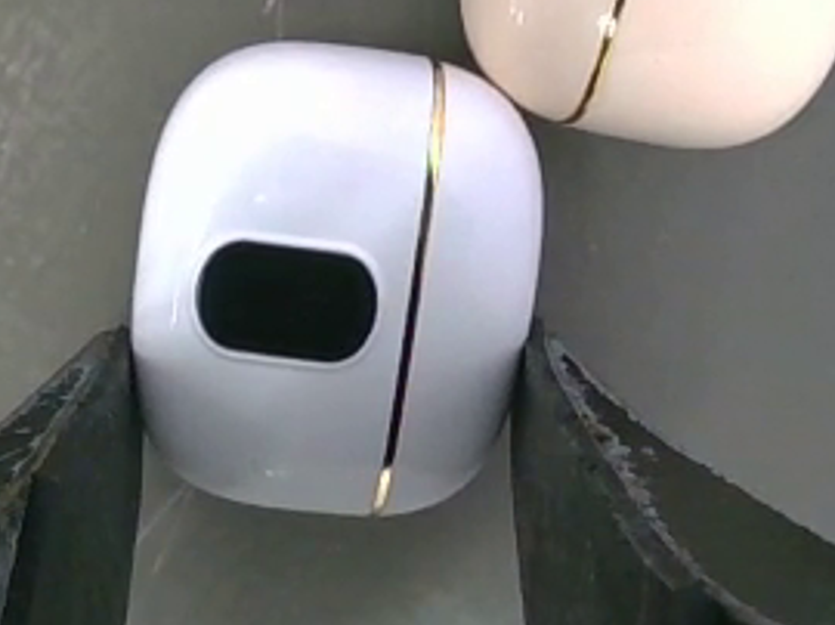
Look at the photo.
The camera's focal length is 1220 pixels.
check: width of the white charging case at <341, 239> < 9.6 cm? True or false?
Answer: True
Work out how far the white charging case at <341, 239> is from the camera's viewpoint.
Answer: 12.7 cm
